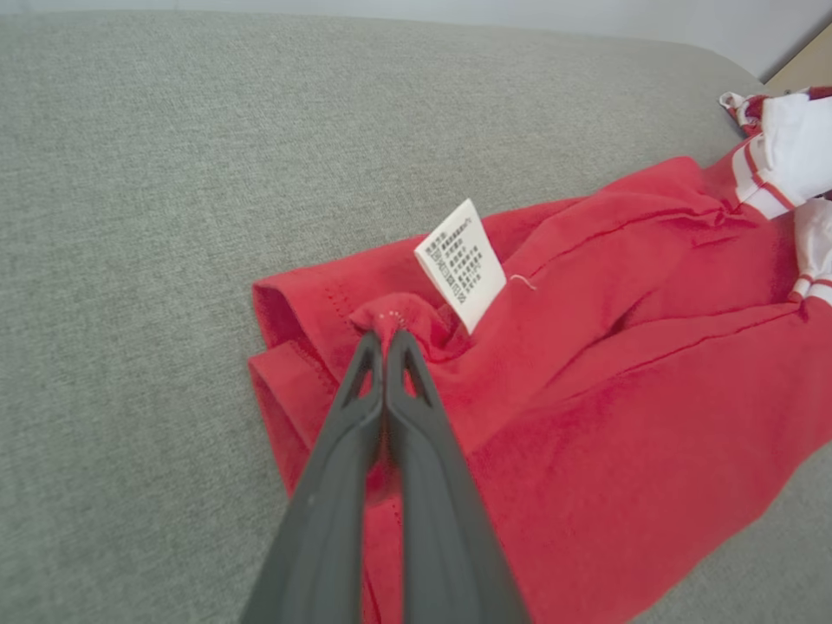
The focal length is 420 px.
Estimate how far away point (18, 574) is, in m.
0.095
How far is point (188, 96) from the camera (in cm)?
17.3
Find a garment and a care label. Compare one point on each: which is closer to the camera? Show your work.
Garment: pixel (637, 384), depth ≈ 16.5 cm
Care label: pixel (456, 256), depth ≈ 12.4 cm
Depths: 12.4 < 16.5
Answer: care label
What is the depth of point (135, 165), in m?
0.151
